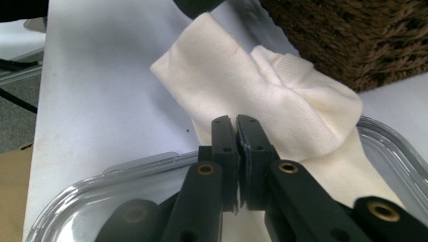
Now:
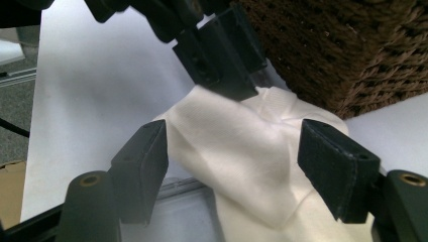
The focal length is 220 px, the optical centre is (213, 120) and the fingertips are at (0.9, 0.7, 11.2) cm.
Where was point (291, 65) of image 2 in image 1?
[304, 30]
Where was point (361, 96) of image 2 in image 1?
[386, 61]
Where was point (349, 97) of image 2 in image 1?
[370, 61]
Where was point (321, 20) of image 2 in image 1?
out of view
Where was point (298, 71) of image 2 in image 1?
[311, 36]
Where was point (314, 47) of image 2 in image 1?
[330, 7]
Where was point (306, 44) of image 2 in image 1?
[321, 5]
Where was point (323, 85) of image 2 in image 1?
[339, 50]
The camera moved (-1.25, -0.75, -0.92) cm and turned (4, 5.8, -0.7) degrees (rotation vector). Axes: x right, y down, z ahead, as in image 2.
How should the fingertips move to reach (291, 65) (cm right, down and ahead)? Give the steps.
In image 1: (304, 30)
Lens distortion: small
Without the rotation = (304, 30) rotated by (-4, -5.8, 0.7) degrees = (278, 51)
Shift in y = 51 - 65 = -14 px
Pixels from centre = 51 - 120 = -69 px
Depth = (focal length × move down - pixels from centre × move ahead) / shift = (220 × (-0.75) - (-69) × (-0.92)) / (-14) = (-165 - 63.48) / (-14) = -228.48 / (-14) = 16.3 cm
Right of the camera = (x - centre x) × depth / focal length = (291 - 213) × 16.3 / 220 = 5.8 cm
Down from the camera = (y - centre y) × depth / focal length = (65 - 120) × 16.3 / 220 = -4.1 cm
Offset = (right, down, depth) - fingertips = (5.8, -4.1, 16.3) - (0.9, 0.7, 11.2) = (4.9, -4.8, 5.1) cm
Between the fingers? no
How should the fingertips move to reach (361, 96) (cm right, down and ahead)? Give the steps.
In image 1: (386, 61)
Lens distortion: small
Without the rotation = (386, 61) rotated by (-4, -5.8, 0.7) degrees = (351, 82)
Shift in y = 82 - 96 = -14 px
Pixels from centre = 82 - 120 = -38 px
Depth = (focal length × move down - pixels from centre × move ahead) / shift = (220 × (-0.75) - (-38) × (-0.92)) / (-14) = (-165 - 34.96) / (-14) = -199.96 / (-14) = 14.3 cm
Right of the camera = (x - centre x) × depth / focal length = (361 - 213) × 14.3 / 220 = 9.6 cm
Down from the camera = (y - centre y) × depth / focal length = (96 - 120) × 14.3 / 220 = -1.6 cm
Offset = (right, down, depth) - fingertips = (9.6, -1.6, 14.3) - (0.9, 0.7, 11.2) = (8.7, -2.3, 3.1) cm
Between the fingers? no
